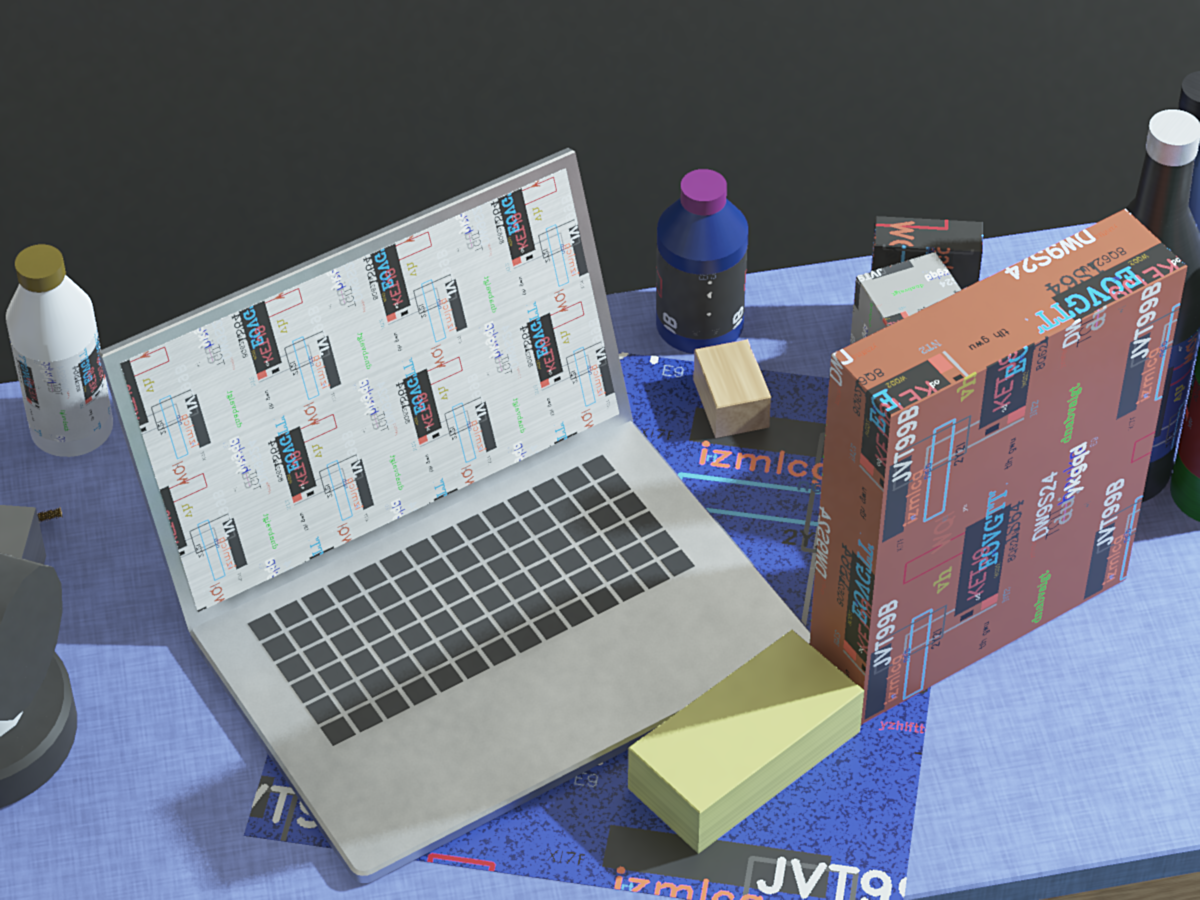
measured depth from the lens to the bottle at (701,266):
2.07 metres
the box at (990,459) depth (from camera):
1.80 metres
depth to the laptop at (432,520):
2.02 metres
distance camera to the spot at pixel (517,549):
2.00 metres
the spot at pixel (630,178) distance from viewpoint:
2.51 metres
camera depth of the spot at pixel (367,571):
1.99 metres
